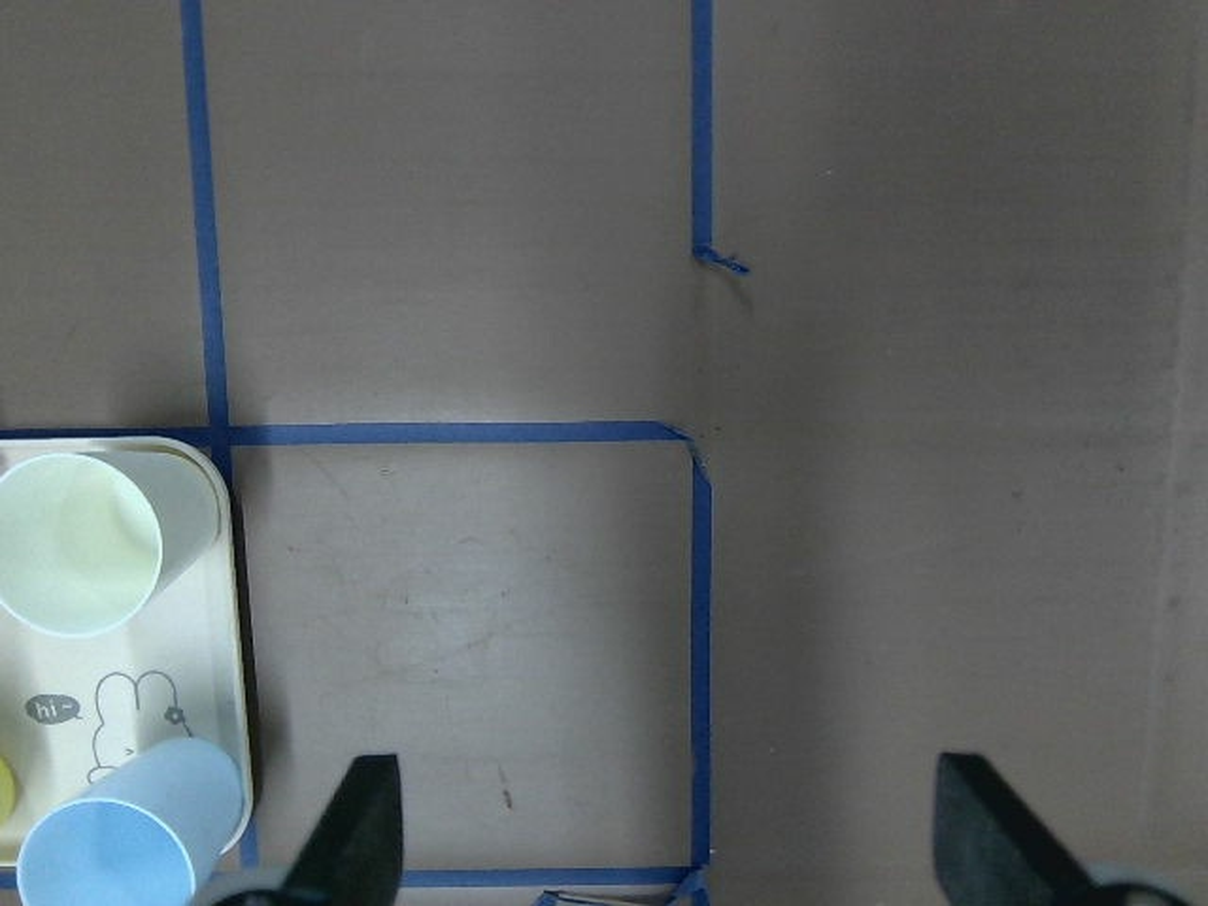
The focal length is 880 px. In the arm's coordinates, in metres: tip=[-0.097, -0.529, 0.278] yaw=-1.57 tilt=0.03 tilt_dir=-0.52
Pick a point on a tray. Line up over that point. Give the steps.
Tray: pixel (85, 703)
Where the gripper would land: (628, 523)
Gap right in the picture ≈ -0.283 m
Gap up in the picture ≈ -0.090 m
Picture right, in the arm's axes = (cos(yaw), sin(yaw)) = (cos(-1.57), sin(-1.57)) = (0.001, -1.000)
Picture up, in the arm's axes = (-sin(yaw), cos(yaw)) = (1.000, 0.001)
Move = gap right * picture right + gap up * picture up = -0.283 * (0.001, -1.000) + (-0.090) * (1.000, 0.001) = (-0.090, 0.283) m
New position = tip + move = (-0.097, -0.529) + (-0.090, 0.283) = (-0.187, -0.246) m
Distance to move = sqrt((-0.090)^2 + 0.283^2) = 0.297 m
Already lined up (within 0.02 m)? 0.297 >= 0.02, so no
